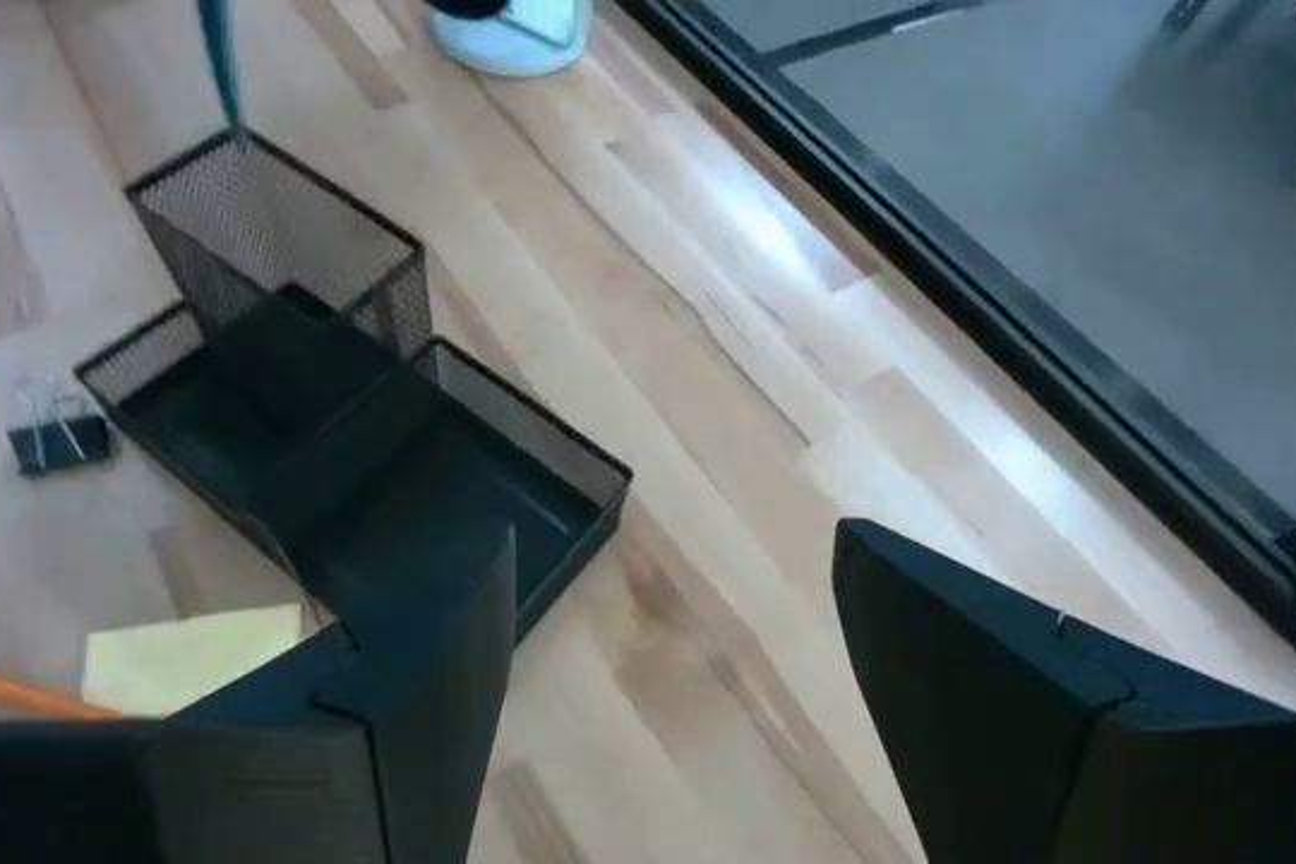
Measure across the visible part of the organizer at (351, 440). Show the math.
True span ~ 20.8 cm
Edge pixels: (149, 233), (563, 586)
Apparent span = sqrt((563 - 149)**2 + (586 - 233)**2) = 544 px
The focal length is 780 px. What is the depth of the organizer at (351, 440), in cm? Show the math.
Distance from the camera = focal length * true span / apparent span = 780 * 20.8 / 544 = 29.8 cm
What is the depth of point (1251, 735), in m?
0.045
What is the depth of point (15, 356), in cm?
35.2
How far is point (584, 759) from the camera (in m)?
0.292
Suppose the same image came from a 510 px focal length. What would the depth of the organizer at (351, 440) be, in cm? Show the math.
Distance from the camera = focal length * true span / apparent span = 510 * 20.8 / 544 = 19.5 cm
